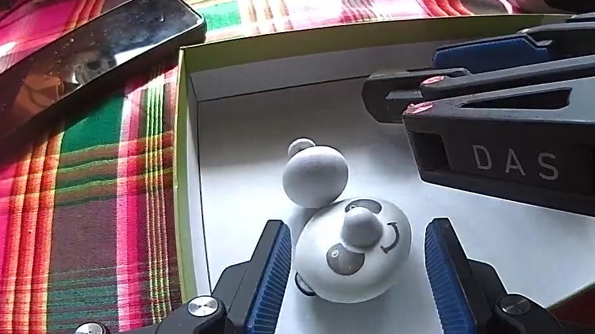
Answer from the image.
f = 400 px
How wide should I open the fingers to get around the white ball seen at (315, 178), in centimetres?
2.4 centimetres
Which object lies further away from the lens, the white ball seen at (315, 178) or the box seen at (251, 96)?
The box is further.
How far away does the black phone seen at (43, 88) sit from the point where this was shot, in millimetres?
It's about 178 millimetres away.
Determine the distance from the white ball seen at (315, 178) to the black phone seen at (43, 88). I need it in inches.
Around 6.9 inches.
